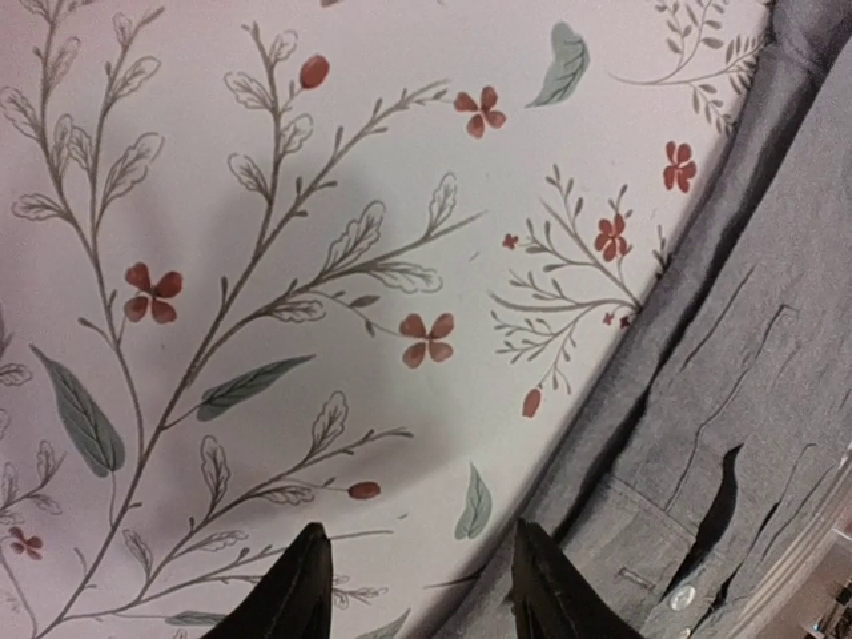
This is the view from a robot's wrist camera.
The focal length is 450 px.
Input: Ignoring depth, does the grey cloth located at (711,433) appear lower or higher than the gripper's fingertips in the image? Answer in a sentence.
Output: In the image, the grey cloth located at (711,433) appears higher than the gripper's fingertips.
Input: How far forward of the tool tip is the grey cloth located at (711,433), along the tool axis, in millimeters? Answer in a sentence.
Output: Projected onto the approach axis, the distance from the fingertips to the grey cloth located at (711,433) comes to 44 millimeters.
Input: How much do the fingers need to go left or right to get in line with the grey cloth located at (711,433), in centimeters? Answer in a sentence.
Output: The off-center distance of the grey cloth located at (711,433) from the gripper centerline is 10.4 centimeters to the right.
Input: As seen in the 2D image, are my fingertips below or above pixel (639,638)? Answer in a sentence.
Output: The fingertips appear above pixel (639,638) in the 2D image.
